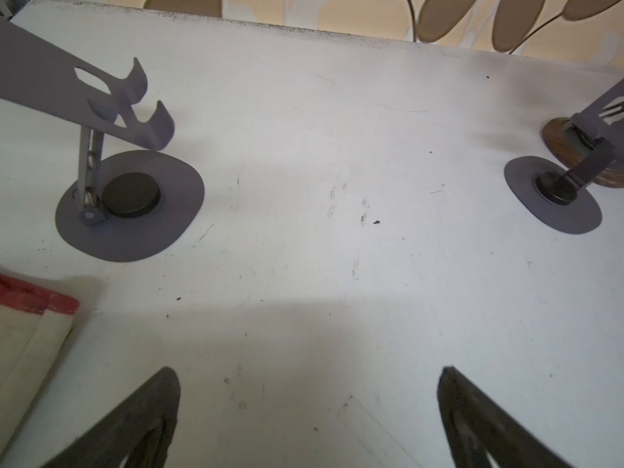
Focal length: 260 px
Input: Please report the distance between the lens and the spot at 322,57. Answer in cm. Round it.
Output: 31
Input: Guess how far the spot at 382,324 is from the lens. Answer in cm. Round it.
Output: 16
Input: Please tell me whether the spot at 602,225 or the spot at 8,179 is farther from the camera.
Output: spot at 602,225
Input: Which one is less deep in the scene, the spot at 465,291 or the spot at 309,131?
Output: spot at 465,291
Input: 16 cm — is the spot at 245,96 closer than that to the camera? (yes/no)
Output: No.
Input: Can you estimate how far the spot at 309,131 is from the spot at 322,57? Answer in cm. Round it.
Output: 13
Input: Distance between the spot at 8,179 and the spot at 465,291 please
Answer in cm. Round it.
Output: 31
